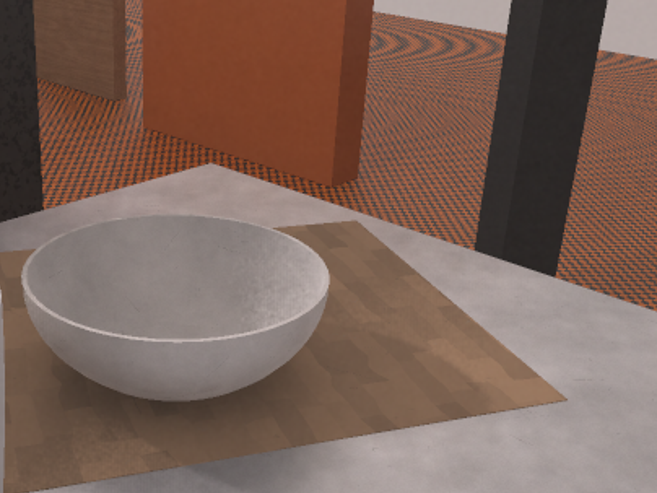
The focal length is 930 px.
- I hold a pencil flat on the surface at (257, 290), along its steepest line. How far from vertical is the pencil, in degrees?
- 40°.
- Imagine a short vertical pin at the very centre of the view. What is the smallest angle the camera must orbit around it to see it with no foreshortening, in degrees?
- 23°.
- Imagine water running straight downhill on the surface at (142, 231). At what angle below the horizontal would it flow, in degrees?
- 82°.
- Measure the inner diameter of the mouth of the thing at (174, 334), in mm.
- 151 millimetres.
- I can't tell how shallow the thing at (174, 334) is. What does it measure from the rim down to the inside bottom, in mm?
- 53 millimetres.
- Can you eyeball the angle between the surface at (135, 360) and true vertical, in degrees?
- 11°.
